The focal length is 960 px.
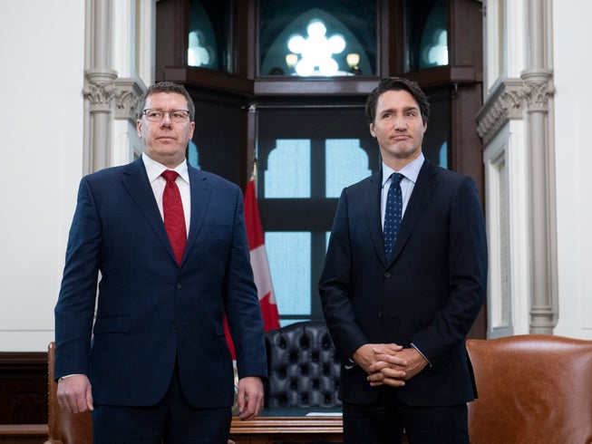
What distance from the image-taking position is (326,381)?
5655mm

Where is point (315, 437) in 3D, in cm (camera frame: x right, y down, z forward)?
(7, 83, 371)

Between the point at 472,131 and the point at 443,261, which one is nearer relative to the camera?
the point at 443,261

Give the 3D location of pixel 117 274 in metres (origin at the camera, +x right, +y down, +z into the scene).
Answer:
(-0.49, 0.14, 2.63)

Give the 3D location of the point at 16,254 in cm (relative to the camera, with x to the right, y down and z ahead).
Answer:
(-154, 18, 533)

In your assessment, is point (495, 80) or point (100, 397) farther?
point (495, 80)

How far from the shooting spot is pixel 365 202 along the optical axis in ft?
9.63

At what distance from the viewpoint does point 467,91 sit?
21.9ft

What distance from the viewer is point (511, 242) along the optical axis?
554cm

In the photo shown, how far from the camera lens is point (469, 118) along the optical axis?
667 centimetres

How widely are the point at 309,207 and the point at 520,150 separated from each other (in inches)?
74.5

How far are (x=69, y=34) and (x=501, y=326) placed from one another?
3.11 metres

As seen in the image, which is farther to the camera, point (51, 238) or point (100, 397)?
point (51, 238)

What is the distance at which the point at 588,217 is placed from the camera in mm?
5353

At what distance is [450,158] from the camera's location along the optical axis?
6678mm

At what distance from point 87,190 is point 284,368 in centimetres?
313

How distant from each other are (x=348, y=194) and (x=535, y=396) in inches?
46.0

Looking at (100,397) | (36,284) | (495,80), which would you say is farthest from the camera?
(495,80)

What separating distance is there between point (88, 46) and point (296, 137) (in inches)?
79.9

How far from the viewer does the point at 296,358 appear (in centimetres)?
569

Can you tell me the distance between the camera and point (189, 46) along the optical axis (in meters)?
6.87

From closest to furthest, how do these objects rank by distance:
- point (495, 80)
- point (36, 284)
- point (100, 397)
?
point (100, 397) < point (36, 284) < point (495, 80)

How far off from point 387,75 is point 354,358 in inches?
174
